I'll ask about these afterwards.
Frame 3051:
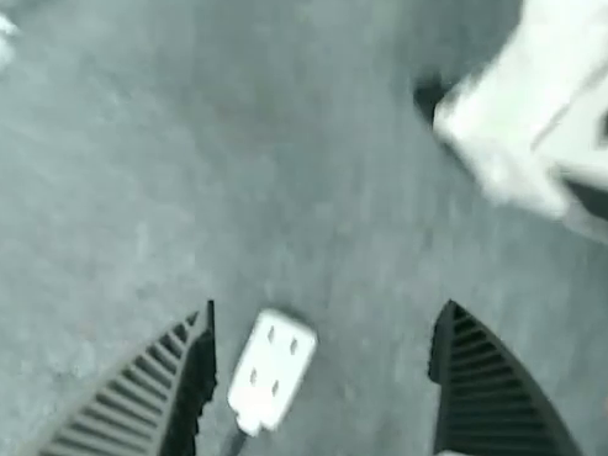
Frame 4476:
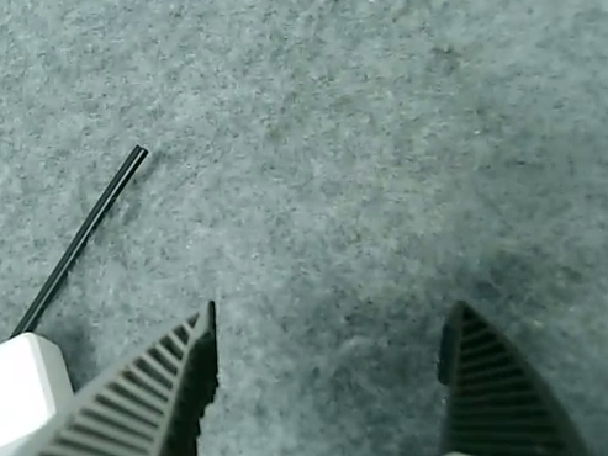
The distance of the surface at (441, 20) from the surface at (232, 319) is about 131 mm.
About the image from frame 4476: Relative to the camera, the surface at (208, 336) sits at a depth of 116 mm.
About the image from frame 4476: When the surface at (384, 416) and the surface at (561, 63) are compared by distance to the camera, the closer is the surface at (384, 416).
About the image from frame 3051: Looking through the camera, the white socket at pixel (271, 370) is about 287 mm away.
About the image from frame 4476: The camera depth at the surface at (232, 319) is 178 mm.
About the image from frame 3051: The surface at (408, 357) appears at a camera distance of 292 mm.
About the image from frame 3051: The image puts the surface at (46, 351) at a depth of 311 mm.
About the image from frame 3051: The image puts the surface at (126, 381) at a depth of 96 mm.
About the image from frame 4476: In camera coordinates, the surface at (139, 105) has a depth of 220 mm.
